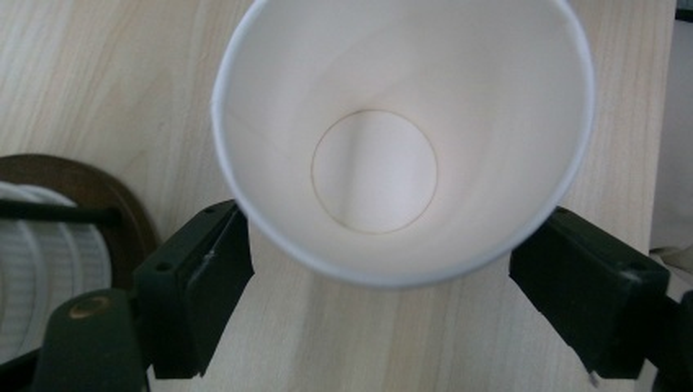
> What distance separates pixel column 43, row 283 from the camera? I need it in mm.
About 114 mm.
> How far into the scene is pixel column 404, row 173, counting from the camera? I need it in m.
About 0.152 m.
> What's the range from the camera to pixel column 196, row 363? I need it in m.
About 0.068 m.
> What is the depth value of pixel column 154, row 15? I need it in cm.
About 17.4 cm.
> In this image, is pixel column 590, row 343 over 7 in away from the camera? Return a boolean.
False
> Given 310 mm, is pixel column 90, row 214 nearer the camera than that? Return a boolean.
True
